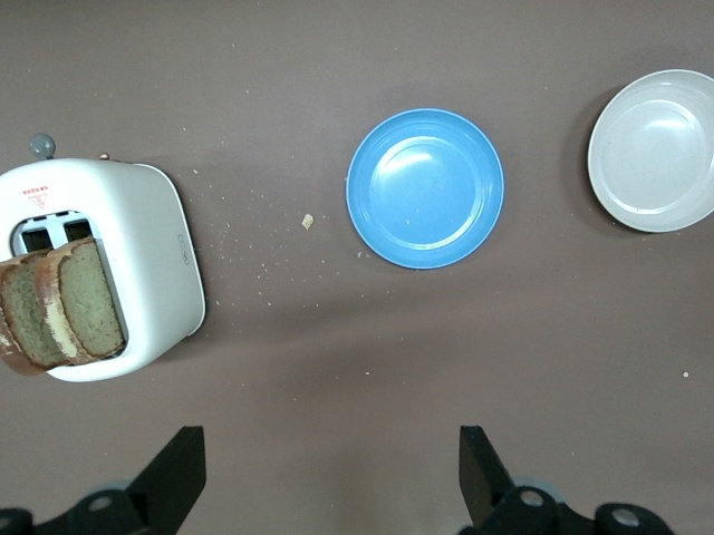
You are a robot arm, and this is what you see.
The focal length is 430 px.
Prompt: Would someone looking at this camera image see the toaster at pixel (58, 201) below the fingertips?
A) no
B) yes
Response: A

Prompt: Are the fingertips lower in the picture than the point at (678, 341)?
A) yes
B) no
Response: A

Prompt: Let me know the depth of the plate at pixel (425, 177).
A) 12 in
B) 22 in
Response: B

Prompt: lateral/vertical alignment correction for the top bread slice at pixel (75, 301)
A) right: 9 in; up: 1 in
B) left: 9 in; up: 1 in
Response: B

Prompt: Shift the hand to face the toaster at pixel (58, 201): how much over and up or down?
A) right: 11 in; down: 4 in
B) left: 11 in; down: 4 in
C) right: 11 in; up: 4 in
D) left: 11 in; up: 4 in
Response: D

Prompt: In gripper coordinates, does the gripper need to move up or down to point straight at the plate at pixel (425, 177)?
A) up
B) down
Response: A

